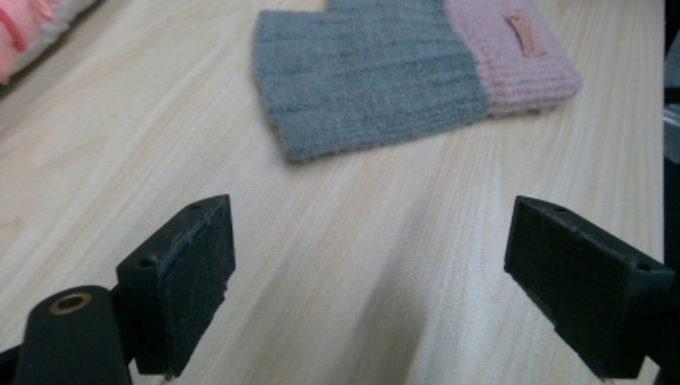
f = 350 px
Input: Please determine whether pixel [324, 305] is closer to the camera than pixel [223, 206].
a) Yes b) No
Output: b)
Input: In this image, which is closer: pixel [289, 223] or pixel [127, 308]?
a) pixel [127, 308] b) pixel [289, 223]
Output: a)
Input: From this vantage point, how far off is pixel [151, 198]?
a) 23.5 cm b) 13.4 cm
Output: b)
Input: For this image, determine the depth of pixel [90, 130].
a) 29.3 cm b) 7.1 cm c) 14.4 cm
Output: c)
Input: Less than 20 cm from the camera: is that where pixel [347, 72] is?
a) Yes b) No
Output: a)
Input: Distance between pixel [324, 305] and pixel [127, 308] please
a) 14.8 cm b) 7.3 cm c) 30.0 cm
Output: b)
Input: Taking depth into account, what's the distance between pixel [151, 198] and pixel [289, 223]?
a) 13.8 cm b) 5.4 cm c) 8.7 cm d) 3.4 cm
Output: b)
